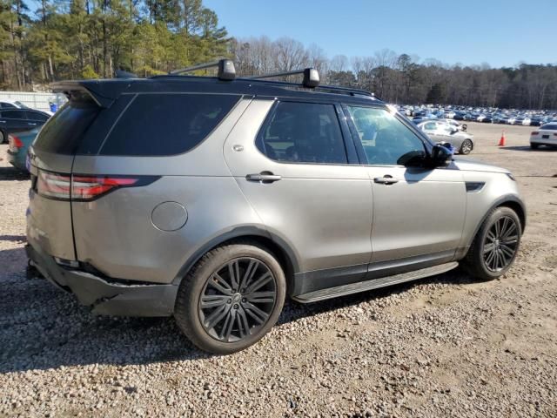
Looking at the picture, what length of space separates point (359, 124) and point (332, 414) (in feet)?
7.23

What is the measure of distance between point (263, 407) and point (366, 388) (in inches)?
26.6

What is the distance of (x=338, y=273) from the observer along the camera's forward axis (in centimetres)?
339

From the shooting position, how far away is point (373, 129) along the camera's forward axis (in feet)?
12.1

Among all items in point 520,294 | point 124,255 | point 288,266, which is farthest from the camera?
point 520,294

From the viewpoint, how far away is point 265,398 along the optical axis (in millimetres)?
2574

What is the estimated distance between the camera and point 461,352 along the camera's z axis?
314 cm

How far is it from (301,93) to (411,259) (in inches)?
69.3

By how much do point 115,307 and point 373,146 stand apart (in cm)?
233

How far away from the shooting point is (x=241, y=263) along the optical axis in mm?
2949

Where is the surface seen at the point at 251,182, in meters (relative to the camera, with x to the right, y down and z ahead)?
(-0.18, -0.18, 2.86)

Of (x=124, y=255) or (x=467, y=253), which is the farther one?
(x=467, y=253)

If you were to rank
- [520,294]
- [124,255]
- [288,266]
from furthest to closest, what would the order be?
[520,294] > [288,266] > [124,255]

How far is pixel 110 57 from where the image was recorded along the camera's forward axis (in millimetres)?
60438

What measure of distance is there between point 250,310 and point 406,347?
120 centimetres

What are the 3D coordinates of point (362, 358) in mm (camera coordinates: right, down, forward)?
(593, 1054, 3025)

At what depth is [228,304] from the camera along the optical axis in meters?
2.93

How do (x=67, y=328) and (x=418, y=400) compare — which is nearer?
(x=418, y=400)

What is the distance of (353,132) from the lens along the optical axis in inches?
137

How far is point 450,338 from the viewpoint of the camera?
3.33 metres

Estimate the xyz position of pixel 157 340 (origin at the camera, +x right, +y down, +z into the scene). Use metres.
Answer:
(-0.89, 0.96, 3.15)

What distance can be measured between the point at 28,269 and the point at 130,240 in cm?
122
